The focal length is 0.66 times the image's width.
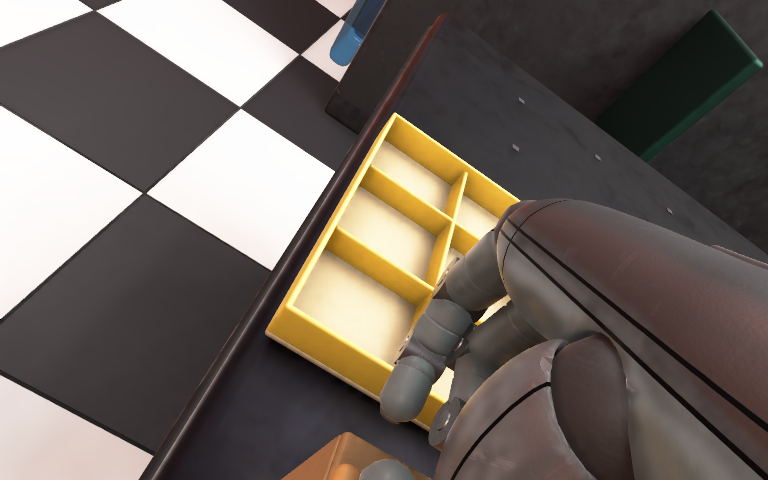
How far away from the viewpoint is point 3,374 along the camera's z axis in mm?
878

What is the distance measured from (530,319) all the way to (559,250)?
0.020 metres

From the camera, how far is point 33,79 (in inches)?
50.06

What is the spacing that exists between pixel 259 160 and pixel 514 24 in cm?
84.4

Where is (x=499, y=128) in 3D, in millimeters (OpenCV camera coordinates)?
(152, -147, 678)

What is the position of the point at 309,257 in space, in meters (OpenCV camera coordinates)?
(-0.049, 0.012, 0.341)

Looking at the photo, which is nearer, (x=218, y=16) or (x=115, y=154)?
(x=115, y=154)

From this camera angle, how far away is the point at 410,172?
491 mm

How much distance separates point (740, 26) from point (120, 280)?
1.655m

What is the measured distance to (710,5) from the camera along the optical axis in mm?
1354

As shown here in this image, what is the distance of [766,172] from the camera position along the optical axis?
1578 mm

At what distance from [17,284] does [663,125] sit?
1.421 meters

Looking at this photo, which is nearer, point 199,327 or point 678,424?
point 678,424

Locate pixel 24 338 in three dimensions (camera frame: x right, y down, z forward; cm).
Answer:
(-64.2, 17.6, 92.2)

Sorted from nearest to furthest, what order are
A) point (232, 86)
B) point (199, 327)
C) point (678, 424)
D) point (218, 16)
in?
point (678, 424)
point (199, 327)
point (232, 86)
point (218, 16)

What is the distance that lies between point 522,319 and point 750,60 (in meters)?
1.216

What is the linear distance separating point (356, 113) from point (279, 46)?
441 mm

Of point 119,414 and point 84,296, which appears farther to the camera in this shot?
point 84,296

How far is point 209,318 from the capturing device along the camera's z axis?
1131 mm

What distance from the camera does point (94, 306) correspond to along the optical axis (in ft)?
3.342

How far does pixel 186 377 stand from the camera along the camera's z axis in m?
1.028

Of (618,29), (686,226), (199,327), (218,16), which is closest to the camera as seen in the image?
(686,226)

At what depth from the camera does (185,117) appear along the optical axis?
1466 millimetres
